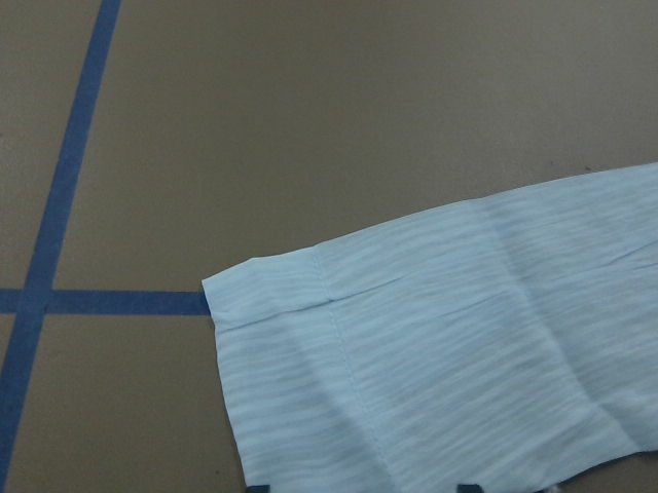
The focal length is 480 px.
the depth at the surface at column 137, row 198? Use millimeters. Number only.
207
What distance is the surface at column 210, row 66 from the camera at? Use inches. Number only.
9.8
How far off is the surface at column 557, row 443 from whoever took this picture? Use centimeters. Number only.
18.4
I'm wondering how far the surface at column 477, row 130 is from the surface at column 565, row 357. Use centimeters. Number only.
12.5
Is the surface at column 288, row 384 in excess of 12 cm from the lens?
Yes
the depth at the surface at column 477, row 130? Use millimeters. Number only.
257
